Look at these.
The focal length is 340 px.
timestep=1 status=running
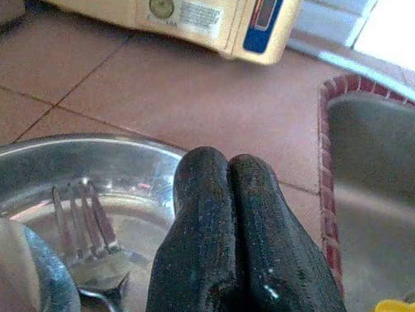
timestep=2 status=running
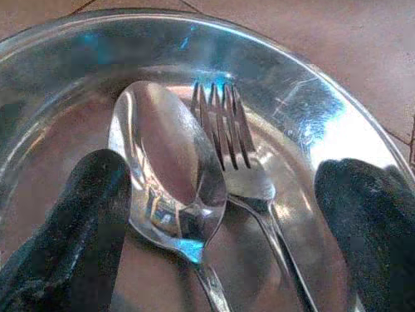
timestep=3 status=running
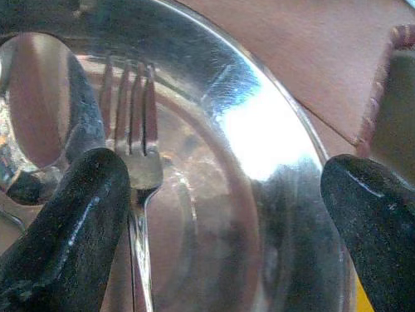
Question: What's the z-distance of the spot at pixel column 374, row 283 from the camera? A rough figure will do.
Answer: 3 in.

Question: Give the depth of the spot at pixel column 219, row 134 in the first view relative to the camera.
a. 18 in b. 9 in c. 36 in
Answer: b.

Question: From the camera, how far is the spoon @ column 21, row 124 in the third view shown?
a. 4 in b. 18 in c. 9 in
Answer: a.

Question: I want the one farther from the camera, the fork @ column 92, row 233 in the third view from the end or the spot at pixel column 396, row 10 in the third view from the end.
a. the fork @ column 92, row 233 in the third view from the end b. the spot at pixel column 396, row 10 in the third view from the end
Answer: b.

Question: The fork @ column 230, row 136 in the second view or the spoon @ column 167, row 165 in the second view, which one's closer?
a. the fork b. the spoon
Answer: b.

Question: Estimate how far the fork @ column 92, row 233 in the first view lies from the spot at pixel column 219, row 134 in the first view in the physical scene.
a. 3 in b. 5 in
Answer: b.

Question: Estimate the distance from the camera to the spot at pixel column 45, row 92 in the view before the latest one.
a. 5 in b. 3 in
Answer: a.

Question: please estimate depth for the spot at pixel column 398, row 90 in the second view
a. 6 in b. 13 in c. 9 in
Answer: c.

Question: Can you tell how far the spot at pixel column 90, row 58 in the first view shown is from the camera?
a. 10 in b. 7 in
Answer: a.

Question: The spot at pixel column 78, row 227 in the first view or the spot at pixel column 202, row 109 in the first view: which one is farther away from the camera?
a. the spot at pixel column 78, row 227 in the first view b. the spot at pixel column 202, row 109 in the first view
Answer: b.

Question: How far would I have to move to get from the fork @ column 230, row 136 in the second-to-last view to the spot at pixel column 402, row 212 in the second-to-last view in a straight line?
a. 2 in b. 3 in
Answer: b.

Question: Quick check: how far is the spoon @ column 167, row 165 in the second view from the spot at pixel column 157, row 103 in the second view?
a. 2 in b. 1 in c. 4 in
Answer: b.

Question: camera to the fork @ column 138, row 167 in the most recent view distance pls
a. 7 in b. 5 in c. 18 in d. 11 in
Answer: b.

